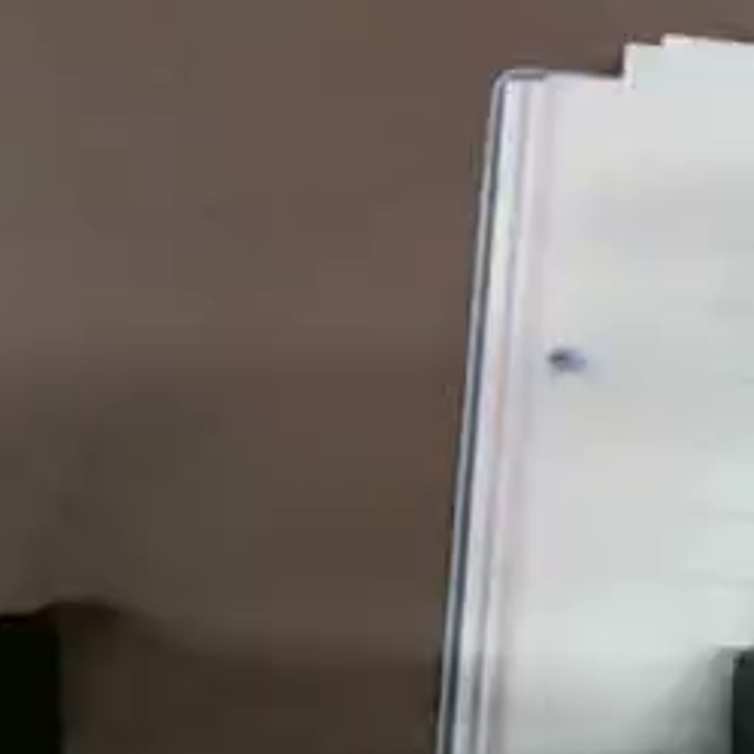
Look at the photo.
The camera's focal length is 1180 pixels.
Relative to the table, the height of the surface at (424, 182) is 0.0 centimetres.
